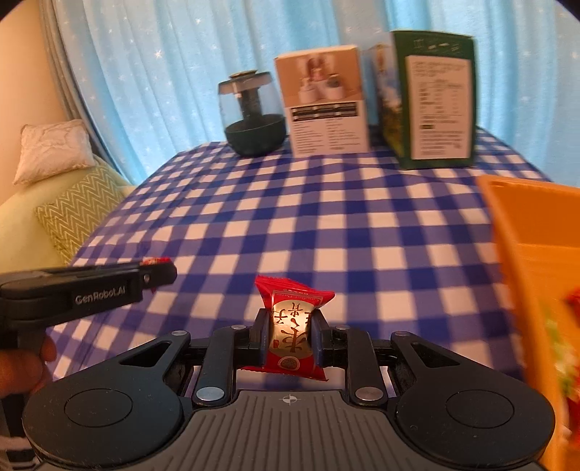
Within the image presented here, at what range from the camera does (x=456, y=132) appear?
0.306 m

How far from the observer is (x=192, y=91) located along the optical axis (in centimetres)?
77.4

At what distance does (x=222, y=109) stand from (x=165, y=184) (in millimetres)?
191

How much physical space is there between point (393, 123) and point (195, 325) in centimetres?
37.3

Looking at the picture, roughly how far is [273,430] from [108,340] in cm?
26.6

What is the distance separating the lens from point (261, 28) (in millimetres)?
545

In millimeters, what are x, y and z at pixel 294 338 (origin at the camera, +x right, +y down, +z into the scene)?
(3, 42, 125)

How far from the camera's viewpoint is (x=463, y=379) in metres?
0.055

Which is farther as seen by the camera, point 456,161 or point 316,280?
point 456,161

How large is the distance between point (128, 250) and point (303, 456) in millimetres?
386

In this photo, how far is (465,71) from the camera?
0.244 meters

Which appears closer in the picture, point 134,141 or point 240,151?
point 240,151

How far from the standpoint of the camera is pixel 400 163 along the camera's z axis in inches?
14.28

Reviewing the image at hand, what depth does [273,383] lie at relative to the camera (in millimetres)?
177

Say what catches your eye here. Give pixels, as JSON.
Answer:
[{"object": "orange bin", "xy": [525, 232]}]

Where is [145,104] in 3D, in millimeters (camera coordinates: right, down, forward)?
(-586, -597, 886)

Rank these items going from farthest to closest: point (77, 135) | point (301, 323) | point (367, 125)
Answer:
1. point (77, 135)
2. point (367, 125)
3. point (301, 323)

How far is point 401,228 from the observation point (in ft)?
0.879
